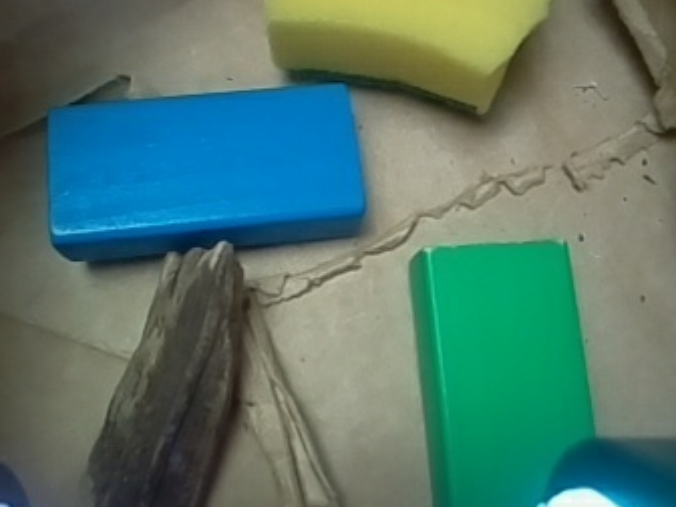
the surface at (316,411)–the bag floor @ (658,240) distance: 81 mm
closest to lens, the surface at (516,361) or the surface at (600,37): the surface at (516,361)
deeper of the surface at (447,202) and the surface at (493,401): the surface at (447,202)
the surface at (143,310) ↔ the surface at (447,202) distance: 69 mm
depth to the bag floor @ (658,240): 146 mm
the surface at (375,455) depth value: 135 mm
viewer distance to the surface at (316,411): 136 mm
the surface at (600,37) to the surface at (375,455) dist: 105 mm
